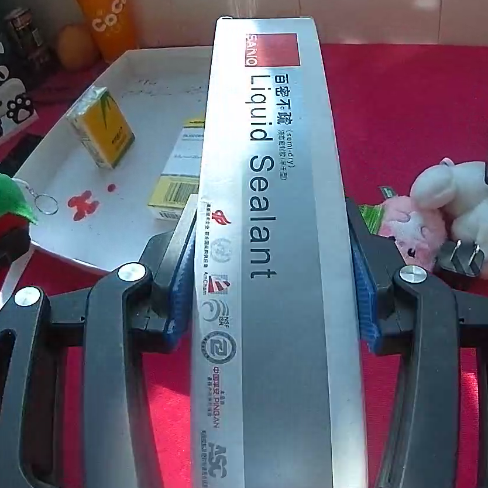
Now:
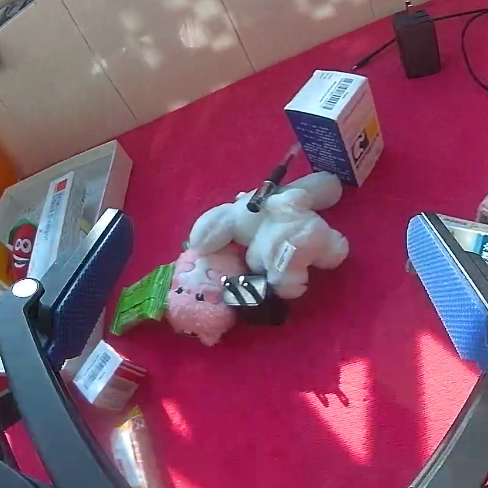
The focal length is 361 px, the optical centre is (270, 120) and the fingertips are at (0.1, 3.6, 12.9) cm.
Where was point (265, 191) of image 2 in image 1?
out of view
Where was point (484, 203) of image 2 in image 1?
out of view
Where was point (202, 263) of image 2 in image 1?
[416, 217]
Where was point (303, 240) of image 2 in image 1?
out of view
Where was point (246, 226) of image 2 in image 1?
[471, 195]
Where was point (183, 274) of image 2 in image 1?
[395, 222]
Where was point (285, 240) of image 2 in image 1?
out of view
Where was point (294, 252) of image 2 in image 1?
out of view
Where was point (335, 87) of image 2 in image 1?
out of view
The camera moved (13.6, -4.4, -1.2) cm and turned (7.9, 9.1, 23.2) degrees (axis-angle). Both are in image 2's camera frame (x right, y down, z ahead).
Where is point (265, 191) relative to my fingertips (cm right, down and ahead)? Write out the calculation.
Same point in image 1: out of view, so can't triangulate
Depth by eye: about 25.0 cm
Right of the camera = (x - centre x) * depth / focal length = (265 - 270) * 25.0 / 361 = -0.3 cm
Down from the camera = (y - centre y) * depth / focal length = (191 - 120) * 25.0 / 361 = 4.9 cm
From the fingertips = (right, down, depth) - fingertips = (-0.3, 4.9, 25.0) - (0.1, 3.6, 12.9) = (-0.4, 1.3, 12.1) cm
Between the fingers? no
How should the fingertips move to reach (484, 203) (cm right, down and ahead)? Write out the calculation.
Same point in image 1: out of view, so can't triangulate
Depth by eye: about 20.5 cm
Right of the camera: about 14.3 cm
Down from the camera: about 5.5 cm
From the fingertips = (right, down, depth) - fingertips = (14.3, 5.5, 20.5) - (0.1, 3.6, 12.9) = (14.2, 1.9, 7.6) cm
Between the fingers? no
